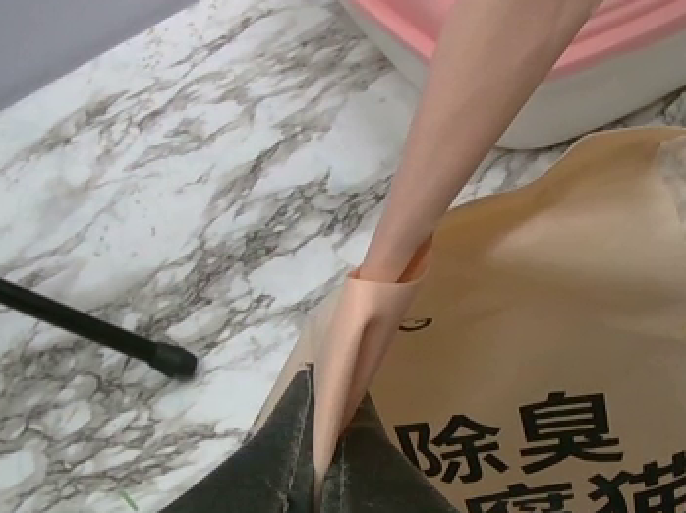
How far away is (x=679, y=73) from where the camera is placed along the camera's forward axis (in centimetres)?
47.1

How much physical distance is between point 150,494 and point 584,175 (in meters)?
0.339

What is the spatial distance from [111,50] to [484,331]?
63.2cm

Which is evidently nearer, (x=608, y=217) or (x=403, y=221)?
(x=403, y=221)

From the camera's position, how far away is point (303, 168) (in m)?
0.539

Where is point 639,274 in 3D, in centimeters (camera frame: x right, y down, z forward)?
(5.5, 0.3, 14.1)

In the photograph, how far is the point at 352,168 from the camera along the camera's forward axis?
1.730ft

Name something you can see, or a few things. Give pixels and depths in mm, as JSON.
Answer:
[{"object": "paper litter bag", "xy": [596, 344], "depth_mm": 159}]

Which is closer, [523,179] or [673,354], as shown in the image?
[673,354]

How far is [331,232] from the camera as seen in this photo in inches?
19.47

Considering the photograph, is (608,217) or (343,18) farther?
(343,18)

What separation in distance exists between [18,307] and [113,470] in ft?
0.336

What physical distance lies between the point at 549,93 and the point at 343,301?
0.360m

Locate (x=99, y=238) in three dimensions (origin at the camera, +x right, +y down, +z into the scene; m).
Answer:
(-0.171, -0.012, 0.547)

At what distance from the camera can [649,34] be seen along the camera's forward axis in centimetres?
41.0

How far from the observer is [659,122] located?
0.485 metres

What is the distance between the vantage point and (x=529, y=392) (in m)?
0.165

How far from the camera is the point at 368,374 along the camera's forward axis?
0.353ft
